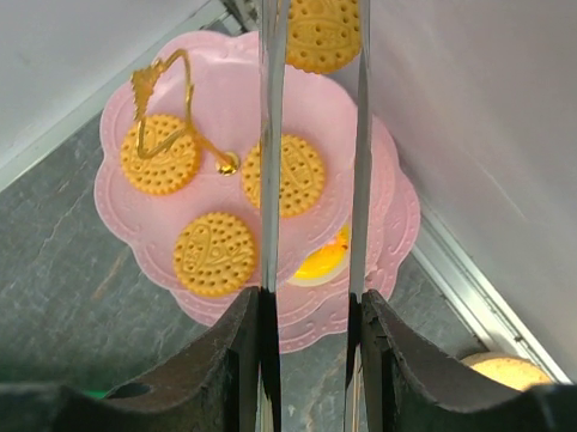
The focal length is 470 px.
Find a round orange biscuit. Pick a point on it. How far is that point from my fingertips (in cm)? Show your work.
Where the fingertips would meet: pixel (310, 298), depth ≈ 14.9 cm
Round orange biscuit: pixel (214, 254), depth ≈ 25.9 cm
Forward = object depth - fingertip depth = 25.9 - 14.9 = 11.0 cm
Right of the fingertips ≈ -5.5 cm
Down from the fingertips ≈ -1.2 cm
Distance = √(forward² + right² + down²) = √(11.0² + (-5.5)² + (-1.2)²) = 12.4 cm
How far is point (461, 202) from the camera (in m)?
0.39
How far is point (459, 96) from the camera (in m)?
0.26
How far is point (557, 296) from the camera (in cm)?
33.9
